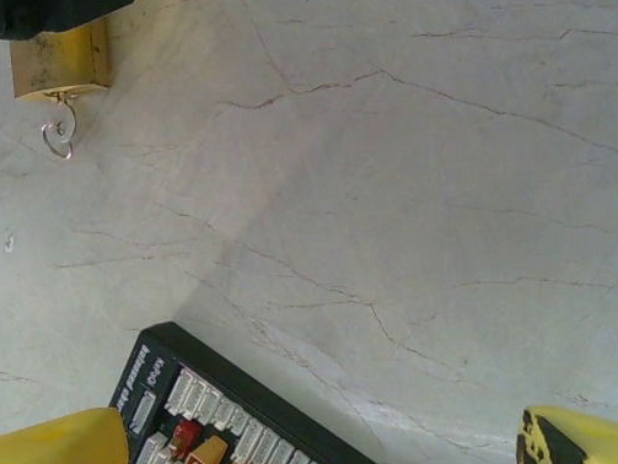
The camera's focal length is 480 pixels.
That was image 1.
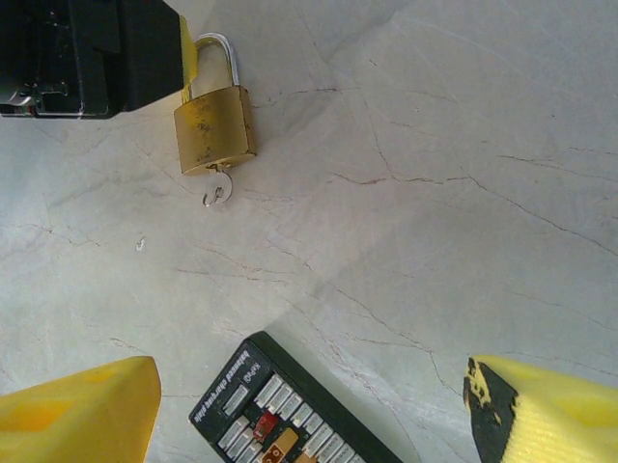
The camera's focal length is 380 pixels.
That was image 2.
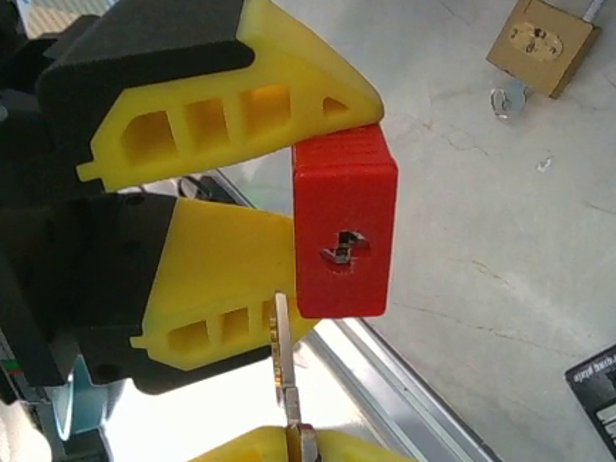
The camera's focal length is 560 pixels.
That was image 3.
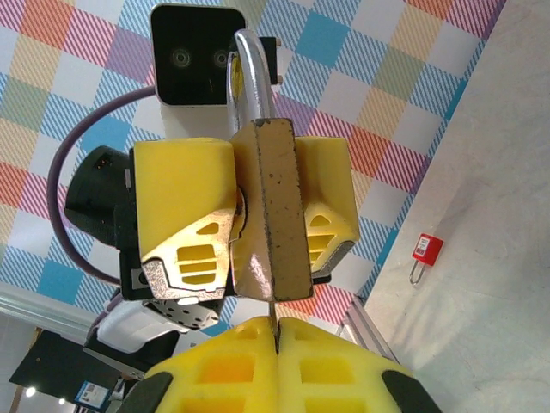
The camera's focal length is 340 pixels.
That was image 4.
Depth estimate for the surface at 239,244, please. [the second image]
Approximately 225 millimeters.

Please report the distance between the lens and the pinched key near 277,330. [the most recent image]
Maybe 81 millimeters.

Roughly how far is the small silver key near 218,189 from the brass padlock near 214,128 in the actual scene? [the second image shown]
It comes to 37 millimeters.

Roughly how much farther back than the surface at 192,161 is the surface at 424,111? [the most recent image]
Something like 640 millimeters.

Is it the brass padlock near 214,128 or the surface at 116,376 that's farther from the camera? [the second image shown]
Probably the brass padlock near 214,128.

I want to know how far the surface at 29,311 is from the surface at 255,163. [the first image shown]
Around 148 millimeters, point to point.

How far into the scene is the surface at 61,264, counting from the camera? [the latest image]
I'd estimate 754 millimeters.

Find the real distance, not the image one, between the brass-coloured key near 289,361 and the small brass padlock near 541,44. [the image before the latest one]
About 267 millimeters apart.

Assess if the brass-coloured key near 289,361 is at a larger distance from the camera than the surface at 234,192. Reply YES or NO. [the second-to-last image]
NO

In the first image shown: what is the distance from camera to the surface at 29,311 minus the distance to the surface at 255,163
The surface at 29,311 is 48 millimeters farther back.

